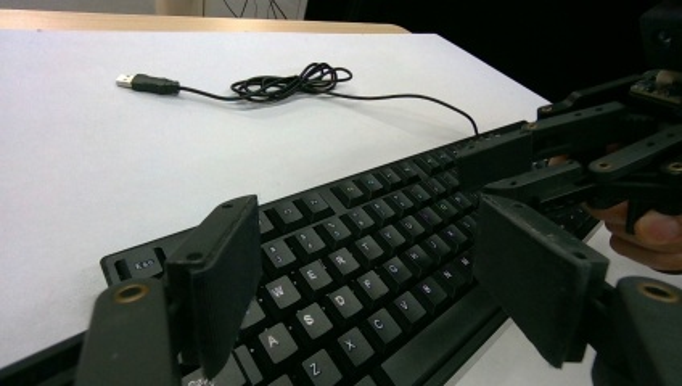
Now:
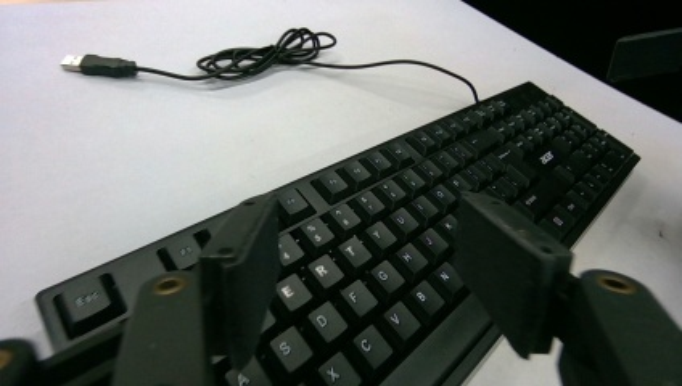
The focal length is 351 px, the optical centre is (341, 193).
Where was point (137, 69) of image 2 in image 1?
[180, 89]
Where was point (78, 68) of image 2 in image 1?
[129, 84]
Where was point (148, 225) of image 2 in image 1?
[187, 217]
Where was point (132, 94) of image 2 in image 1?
[174, 108]
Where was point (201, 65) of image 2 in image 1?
[235, 88]
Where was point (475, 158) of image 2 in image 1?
[475, 180]
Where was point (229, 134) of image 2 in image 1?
[257, 147]
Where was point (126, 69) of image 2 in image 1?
[170, 88]
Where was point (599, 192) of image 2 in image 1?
[587, 216]
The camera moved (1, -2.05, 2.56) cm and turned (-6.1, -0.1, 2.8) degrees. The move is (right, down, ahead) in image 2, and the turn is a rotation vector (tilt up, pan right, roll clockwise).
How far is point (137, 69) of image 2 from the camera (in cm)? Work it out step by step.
Match in image 1: (180, 89)
Lens distortion: small
With the camera's turn undone = (180, 89) rotated by (6.1, 0.1, -2.8) degrees = (169, 55)
Shift in x = 169 - 137 = 32 px
Pixels from centre = 169 - 341 = -172 px
Depth = (focal length * move right - pixels from centre * move ahead) / shift = (351 * 1 - (-172) * 2.56) / 32 = (351 - (-440.32)) / 32 = 791.32 / 32 = 24.7 cm
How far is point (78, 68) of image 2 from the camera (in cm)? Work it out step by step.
Match in image 1: (129, 84)
Lens distortion: small
With the camera's turn undone = (129, 84) rotated by (6.1, 0.1, -2.8) degrees = (116, 53)
Shift in x = 116 - 78 = 38 px
Pixels from centre = 116 - 341 = -225 px
Depth = (focal length * move right - pixels from centre * move ahead) / shift = (351 * 1 - (-225) * 2.56) / 38 = (351 - (-576)) / 38 = 927 / 38 = 24.4 cm
